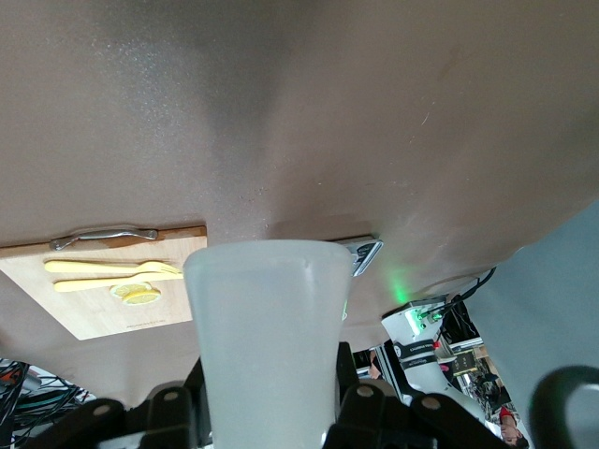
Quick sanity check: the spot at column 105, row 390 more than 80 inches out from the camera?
no
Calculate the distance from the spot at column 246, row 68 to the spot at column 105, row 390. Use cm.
Somewhere around 124.0 centimeters.
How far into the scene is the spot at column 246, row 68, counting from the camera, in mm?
300 millimeters.
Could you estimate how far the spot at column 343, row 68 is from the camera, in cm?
That's 32.4 centimeters.
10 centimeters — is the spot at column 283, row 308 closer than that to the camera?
no
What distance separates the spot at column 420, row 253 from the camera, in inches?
It's roughly 31.5 inches from the lens.
